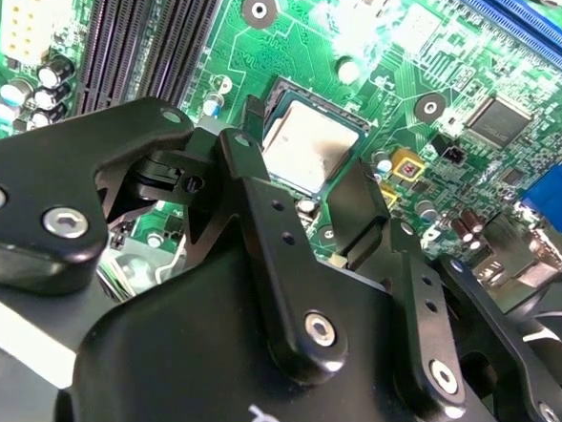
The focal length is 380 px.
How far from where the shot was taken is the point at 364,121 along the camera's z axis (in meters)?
0.154

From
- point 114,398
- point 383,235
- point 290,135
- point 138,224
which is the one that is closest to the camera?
point 114,398

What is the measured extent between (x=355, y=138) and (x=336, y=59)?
3.2 cm

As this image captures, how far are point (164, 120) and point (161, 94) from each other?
48 mm

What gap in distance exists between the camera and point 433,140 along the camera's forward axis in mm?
159

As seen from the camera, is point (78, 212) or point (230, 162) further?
point (230, 162)

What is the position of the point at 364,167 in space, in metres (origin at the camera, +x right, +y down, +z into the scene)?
(0.033, -0.017, 0.152)

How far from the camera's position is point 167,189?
4.16 inches

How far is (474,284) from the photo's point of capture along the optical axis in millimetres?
120

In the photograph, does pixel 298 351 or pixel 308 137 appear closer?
pixel 298 351

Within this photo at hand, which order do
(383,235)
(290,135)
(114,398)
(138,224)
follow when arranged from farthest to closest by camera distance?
(138,224) → (290,135) → (383,235) → (114,398)

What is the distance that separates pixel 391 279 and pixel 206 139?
0.218 feet

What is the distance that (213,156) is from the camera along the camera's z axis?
0.358 ft

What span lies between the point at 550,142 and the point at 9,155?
0.622 ft

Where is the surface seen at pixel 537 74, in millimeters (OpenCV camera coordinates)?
(97, -52, 143)

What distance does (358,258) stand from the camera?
0.415ft

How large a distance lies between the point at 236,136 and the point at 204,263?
5.0cm

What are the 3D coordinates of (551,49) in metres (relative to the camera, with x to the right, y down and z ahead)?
(0.092, -0.055, 0.128)

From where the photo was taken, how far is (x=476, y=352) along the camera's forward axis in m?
0.106

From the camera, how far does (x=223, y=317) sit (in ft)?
0.217

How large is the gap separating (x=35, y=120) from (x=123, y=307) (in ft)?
0.380

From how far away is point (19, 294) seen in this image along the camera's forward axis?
0.060 meters

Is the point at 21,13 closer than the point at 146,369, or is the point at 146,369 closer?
the point at 146,369
